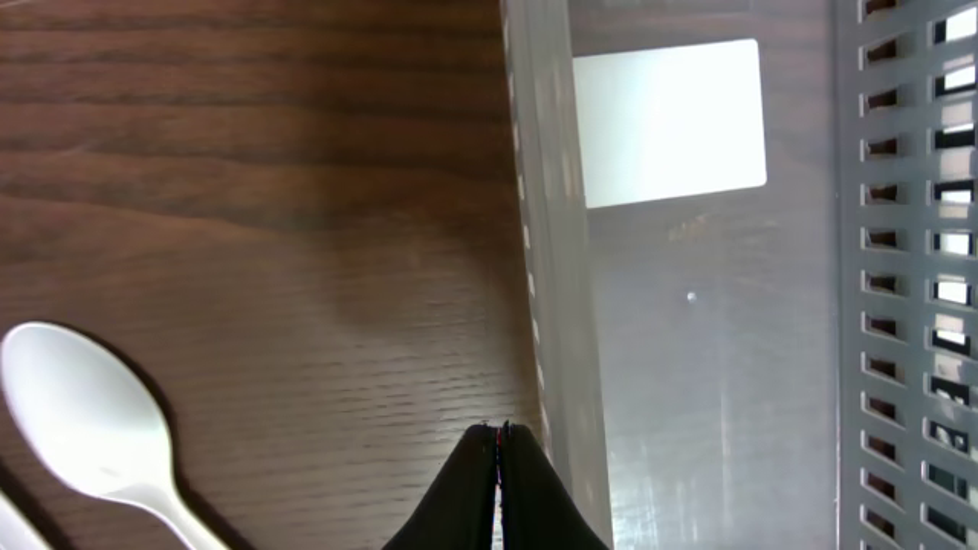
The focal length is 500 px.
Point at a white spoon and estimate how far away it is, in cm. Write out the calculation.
Pixel: (86, 413)
Opposite edges: (64, 482), (159, 408)
Size in the image = √((159 − 64)² + (482 − 408)²) = 120 px
Actual size ≈ 3.8 cm
Depth = focal length × actual size ÷ size in the image = 500 × 3.8 ÷ 120 = 15.8 cm
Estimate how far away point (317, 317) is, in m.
0.15
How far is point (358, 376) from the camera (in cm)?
15.7
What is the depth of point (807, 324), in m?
0.17
